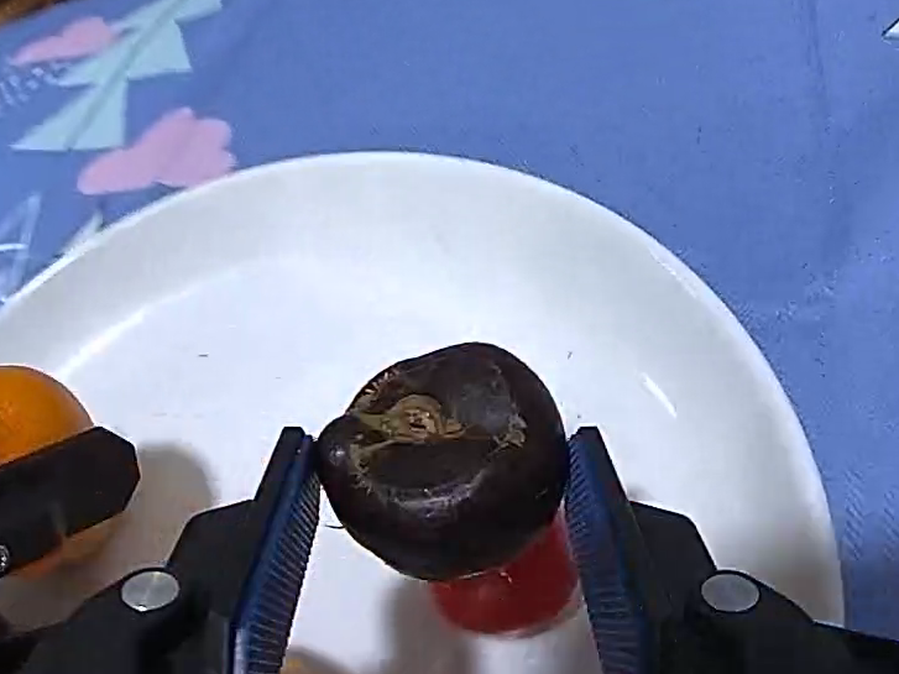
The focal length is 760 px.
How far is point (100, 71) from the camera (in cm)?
38.5
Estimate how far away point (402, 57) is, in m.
0.308
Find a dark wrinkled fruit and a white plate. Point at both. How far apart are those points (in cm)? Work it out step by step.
Dark wrinkled fruit: at (442, 464), depth ≈ 11.1 cm
White plate: at (229, 313), depth ≈ 22.6 cm
Gap across the image ≈ 6.6 cm
Depth gap = 22.6 - 11.1 = 11.5 cm
Straight-line distance = sqrt(gap across the image^2 + depth gap^2) = sqrt(6.6^2 + 11.5^2) = 13.3 cm
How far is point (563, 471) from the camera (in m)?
0.113
